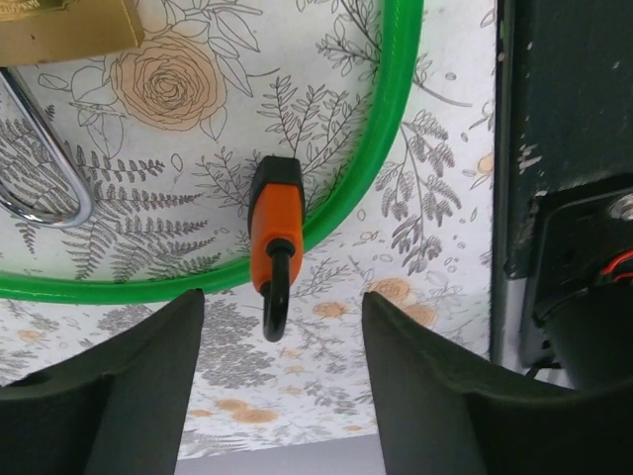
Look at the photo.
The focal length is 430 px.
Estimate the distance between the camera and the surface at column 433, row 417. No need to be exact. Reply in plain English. Roughly 83 millimetres from the viewpoint.
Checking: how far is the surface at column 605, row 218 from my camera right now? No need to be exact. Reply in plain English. I'd say 219 millimetres.
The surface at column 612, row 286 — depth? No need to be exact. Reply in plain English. Around 246 millimetres.
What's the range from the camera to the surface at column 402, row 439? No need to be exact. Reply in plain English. The surface at column 402, row 439 sits about 105 millimetres away.
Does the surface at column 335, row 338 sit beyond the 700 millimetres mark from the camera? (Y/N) N
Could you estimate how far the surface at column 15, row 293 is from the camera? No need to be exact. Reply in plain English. Close to 219 millimetres.
